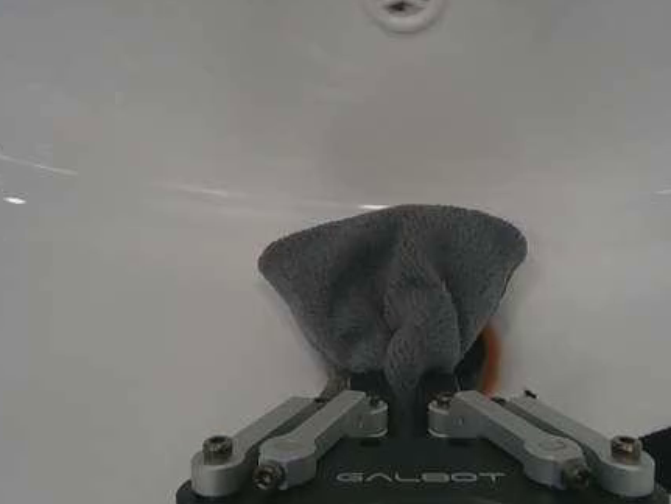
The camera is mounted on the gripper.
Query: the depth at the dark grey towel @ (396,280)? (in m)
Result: 0.192 m from the camera.
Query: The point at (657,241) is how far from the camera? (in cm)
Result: Maybe 22.5 cm.
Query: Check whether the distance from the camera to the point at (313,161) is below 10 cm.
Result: no
